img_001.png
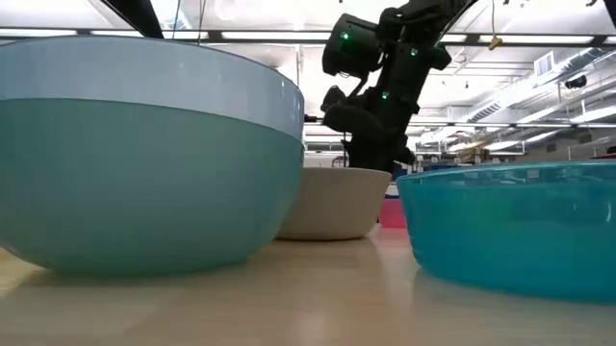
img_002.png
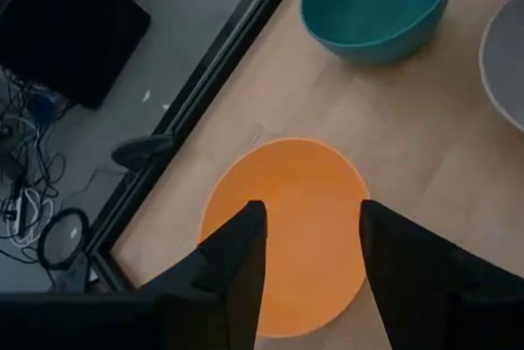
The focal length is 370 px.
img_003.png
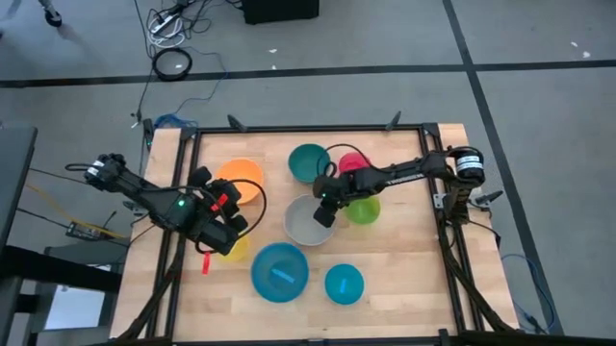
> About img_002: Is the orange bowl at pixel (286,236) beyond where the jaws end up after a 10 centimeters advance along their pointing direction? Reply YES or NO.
YES
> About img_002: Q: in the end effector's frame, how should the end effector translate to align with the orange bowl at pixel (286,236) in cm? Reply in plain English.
Needs 0.8 centimeters left and 15.4 centimeters down to point at the orange bowl at pixel (286,236).
